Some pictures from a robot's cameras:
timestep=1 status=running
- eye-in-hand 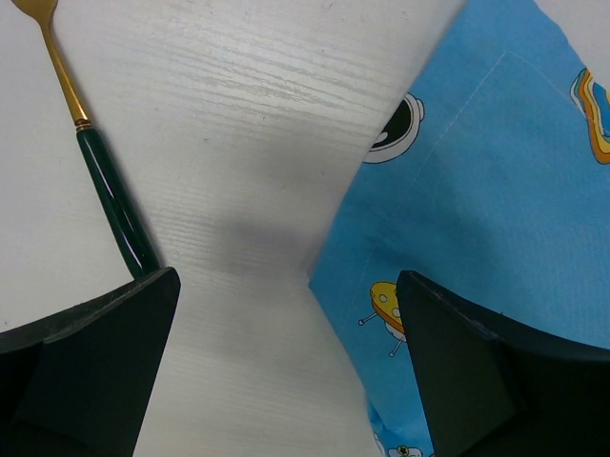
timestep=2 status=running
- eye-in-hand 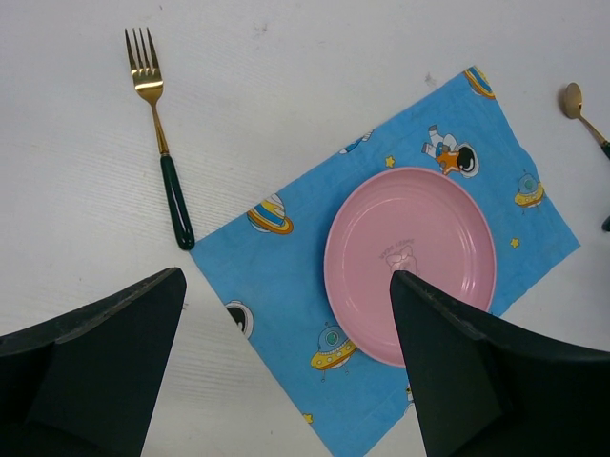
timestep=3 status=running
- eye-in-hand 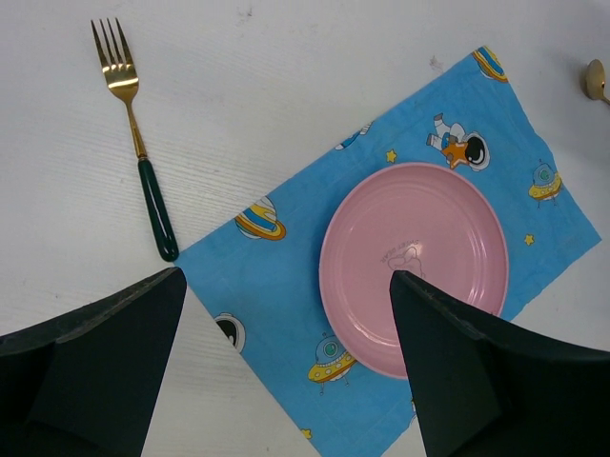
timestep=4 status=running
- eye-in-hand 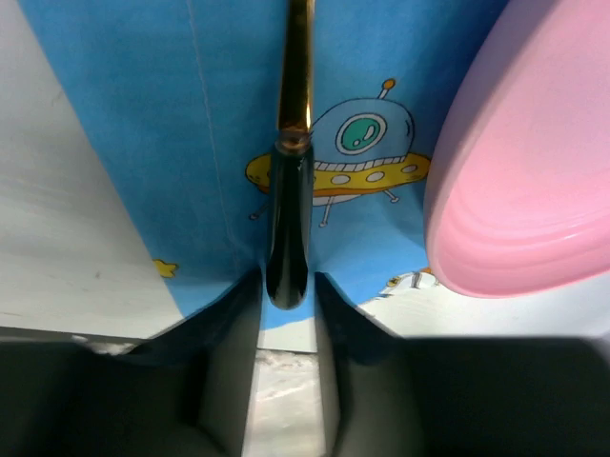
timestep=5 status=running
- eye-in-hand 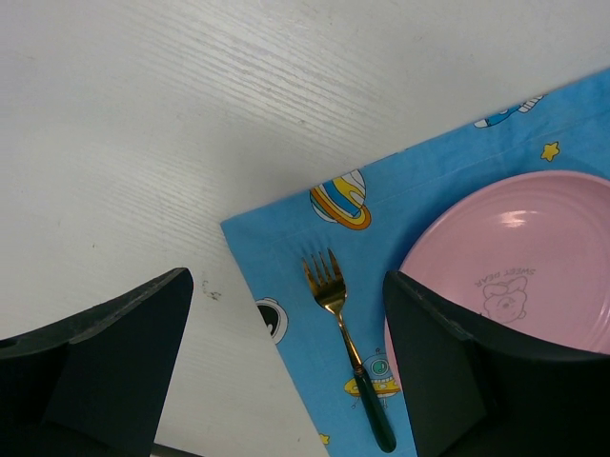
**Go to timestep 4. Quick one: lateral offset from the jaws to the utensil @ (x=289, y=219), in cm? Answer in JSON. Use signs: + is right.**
{"right_cm": 0.2}

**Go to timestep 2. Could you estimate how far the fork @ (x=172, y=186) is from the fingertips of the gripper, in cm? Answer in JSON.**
{"result_cm": 21.0}

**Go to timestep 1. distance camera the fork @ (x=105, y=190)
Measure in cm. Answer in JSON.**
{"result_cm": 18.3}

